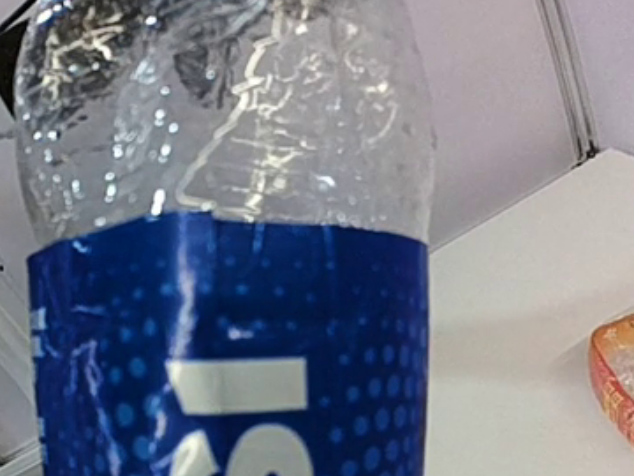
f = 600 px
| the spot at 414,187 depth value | 6.8 centimeters |
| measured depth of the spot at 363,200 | 6.2 centimeters |
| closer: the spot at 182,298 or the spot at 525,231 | the spot at 182,298 |
